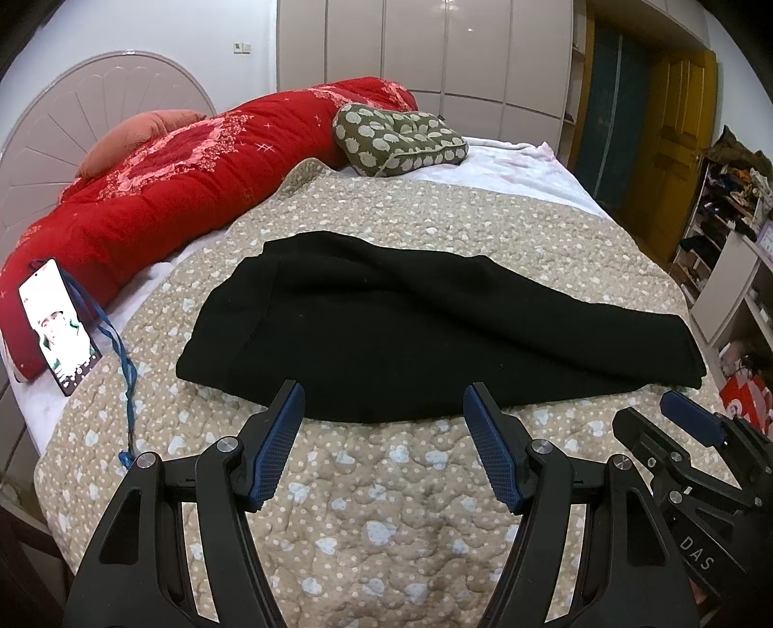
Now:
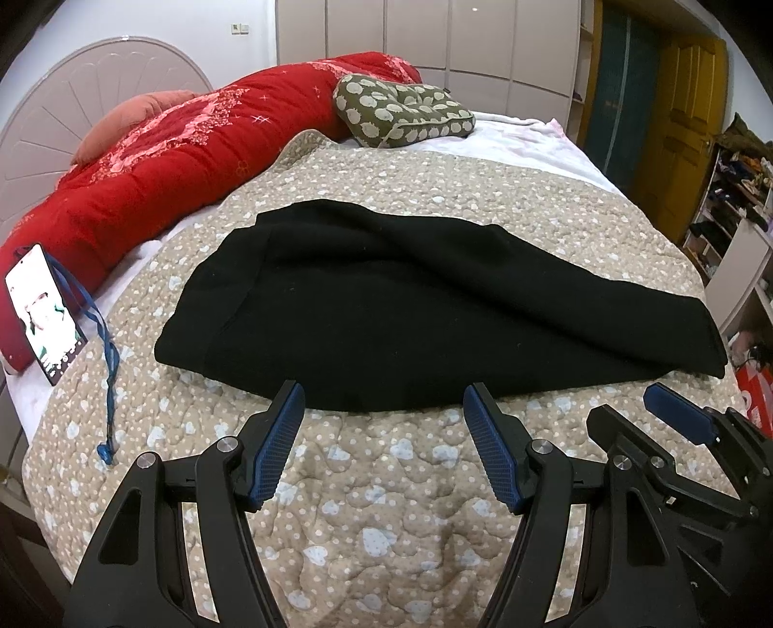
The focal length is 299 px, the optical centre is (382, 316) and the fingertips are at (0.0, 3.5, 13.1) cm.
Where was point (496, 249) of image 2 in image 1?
[483, 280]
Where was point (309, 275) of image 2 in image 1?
[316, 303]
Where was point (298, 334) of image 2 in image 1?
[309, 356]
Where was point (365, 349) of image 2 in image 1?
[368, 369]
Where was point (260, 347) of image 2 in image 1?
[276, 367]
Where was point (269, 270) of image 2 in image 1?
[278, 298]
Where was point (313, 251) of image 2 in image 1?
[319, 281]
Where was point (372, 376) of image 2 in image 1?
[374, 392]
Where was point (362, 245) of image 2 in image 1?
[363, 277]
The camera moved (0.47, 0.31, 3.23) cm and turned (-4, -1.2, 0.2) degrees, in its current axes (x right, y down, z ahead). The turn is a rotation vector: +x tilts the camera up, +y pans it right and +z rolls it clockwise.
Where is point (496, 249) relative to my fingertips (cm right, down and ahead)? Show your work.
In image 1: (483, 280)
Lens distortion: small
Without the rotation = (483, 280) rotated by (4, 1.2, -0.2) degrees = (491, 258)
Shift in y = 258 − 249 = 9 px, too small to triangulate
Depth ≈ 25.8 cm
Right of the camera ≈ 10.6 cm
Down from the camera ≈ -6.2 cm
Offset = (right, down, depth) − fingertips = (10.6, -6.2, 25.8) − (0.0, 3.5, 13.1) = (10.6, -9.7, 12.7) cm
Between the fingers? no
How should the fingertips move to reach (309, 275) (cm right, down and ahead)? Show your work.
In image 1: (316, 303)
Lens distortion: small
Without the rotation = (316, 303) rotated by (4, 1.2, -0.2) degrees = (322, 282)
Shift in x = 322 − 309 = 13 px
Pixels from centre = 322 − 382 = -60 px
Depth = (focal length × move right − pixels from centre × move ahead) / shift = (299 × 0.47 − (-60) × 3.23) / 13 = (140.53 − (-193.8)) / 13 = 334.33 / 13 = 25.7 cm
Right of the camera ≈ -6.4 cm
Down from the camera ≈ -3.7 cm
Offset = (right, down, depth) − fingertips = (-6.4, -3.7, 25.7) − (0.0, 3.5, 13.1) = (-6.4, -7.2, 12.6) cm
Between the fingers? no
